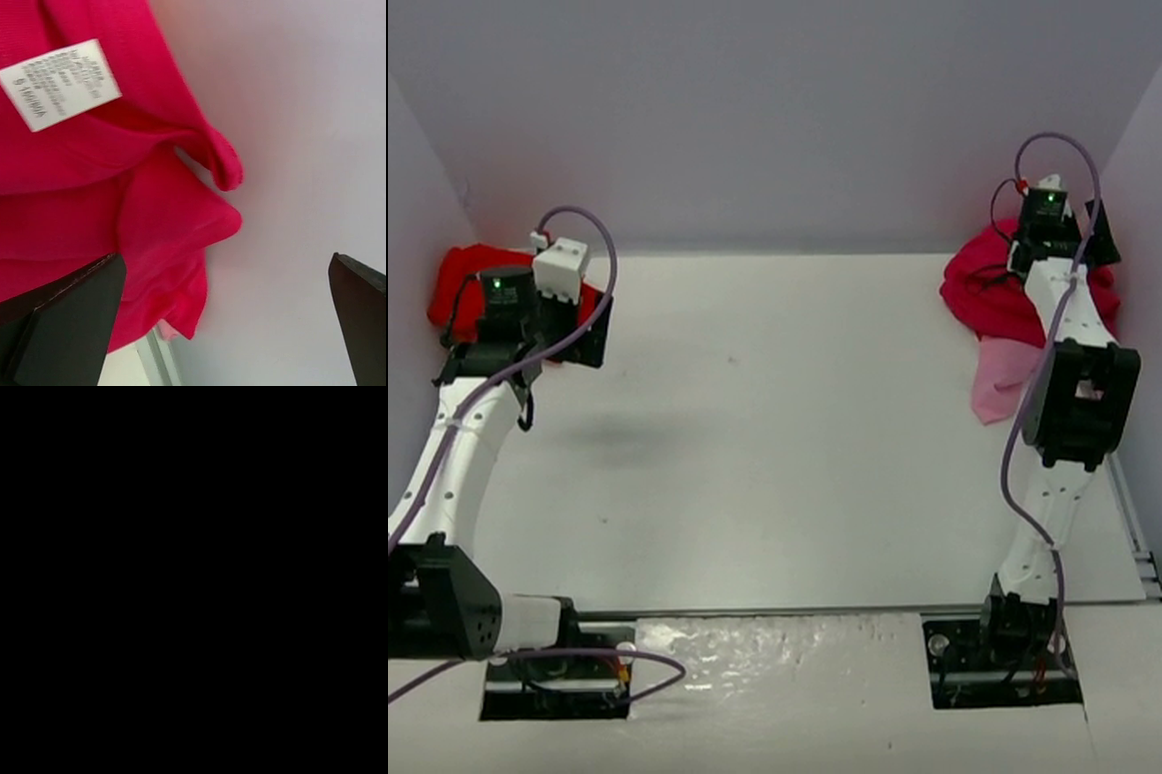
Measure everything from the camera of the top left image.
Side of the crumpled crimson shirt at (x=50, y=177) with respect to the end effector: left or right? Tell me briefly. -> I'm going with left.
In the direction the gripper is pointing, how far off is the crumpled crimson shirt at (x=50, y=177)? Tell me briefly. -> The crumpled crimson shirt at (x=50, y=177) is 3.3 cm ahead.
